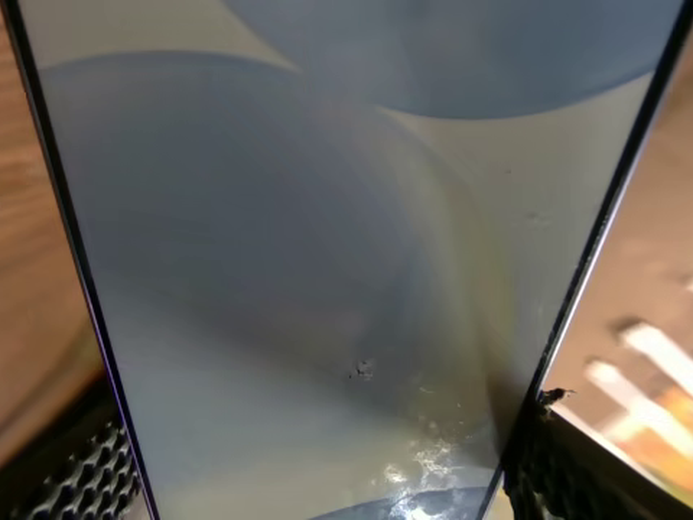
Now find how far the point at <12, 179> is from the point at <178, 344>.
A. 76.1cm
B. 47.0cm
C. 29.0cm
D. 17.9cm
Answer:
D
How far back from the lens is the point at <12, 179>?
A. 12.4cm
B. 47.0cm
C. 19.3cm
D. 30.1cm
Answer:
C
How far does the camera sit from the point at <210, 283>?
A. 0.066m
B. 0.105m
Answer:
A
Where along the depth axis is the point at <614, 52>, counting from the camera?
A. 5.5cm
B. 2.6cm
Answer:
A
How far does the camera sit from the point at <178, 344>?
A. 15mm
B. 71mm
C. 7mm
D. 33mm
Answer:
B
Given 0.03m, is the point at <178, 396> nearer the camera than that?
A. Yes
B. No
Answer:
B
